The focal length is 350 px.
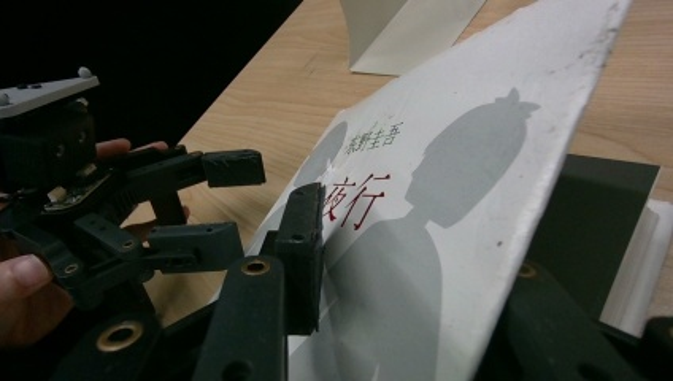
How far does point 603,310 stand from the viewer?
0.119 meters

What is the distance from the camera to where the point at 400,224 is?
8.7 centimetres

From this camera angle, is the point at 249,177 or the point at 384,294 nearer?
the point at 384,294

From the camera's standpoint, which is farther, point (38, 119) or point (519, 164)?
point (38, 119)

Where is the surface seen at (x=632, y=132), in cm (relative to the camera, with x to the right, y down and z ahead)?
(12.7, -2.5, 14.7)

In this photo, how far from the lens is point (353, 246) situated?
99 millimetres

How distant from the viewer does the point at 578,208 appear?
134 millimetres

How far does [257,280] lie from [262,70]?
40.5 centimetres

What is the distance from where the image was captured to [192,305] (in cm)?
25.2

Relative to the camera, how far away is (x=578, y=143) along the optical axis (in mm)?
157

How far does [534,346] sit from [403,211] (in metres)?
0.043

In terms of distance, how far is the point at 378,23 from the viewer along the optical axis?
310 mm

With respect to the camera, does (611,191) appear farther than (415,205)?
Yes

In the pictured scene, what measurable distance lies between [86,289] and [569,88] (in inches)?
7.63

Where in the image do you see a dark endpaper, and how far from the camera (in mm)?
(607,215), 128 mm

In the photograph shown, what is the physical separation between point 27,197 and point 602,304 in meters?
0.263

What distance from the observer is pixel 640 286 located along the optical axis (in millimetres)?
118

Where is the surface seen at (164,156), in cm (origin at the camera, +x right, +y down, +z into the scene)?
(-11.6, -2.3, 23.3)
